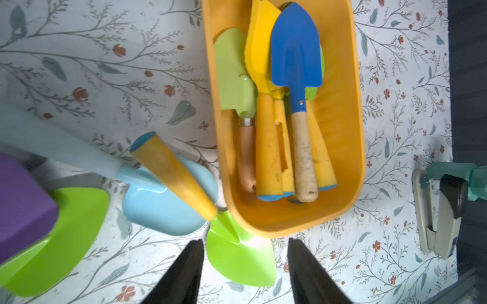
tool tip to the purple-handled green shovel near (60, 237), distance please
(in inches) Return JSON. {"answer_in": 6.8}
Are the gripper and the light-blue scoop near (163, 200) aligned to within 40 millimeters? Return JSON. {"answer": false}
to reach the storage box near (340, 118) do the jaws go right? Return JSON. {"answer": true}
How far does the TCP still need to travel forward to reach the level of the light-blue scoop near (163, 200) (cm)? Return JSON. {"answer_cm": 7.4}
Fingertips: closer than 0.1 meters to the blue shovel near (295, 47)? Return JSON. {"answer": false}
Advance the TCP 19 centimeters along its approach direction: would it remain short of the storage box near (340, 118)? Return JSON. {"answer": false}
